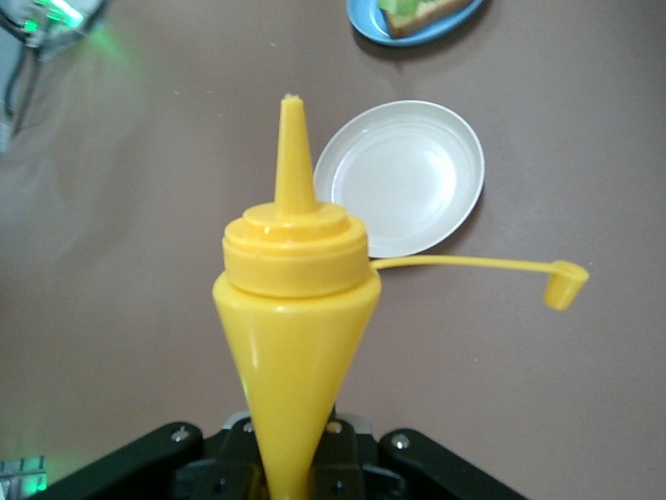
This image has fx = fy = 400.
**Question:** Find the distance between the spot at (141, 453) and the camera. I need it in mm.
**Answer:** 104

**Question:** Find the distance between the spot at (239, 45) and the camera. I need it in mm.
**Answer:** 647

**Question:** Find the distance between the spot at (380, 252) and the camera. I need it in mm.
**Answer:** 441

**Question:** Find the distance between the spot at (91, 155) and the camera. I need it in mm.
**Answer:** 709

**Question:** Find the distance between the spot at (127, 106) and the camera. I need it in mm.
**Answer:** 710

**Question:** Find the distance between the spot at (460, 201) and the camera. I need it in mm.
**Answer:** 424

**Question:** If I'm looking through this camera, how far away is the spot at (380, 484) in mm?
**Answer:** 106

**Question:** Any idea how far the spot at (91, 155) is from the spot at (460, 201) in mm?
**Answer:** 645

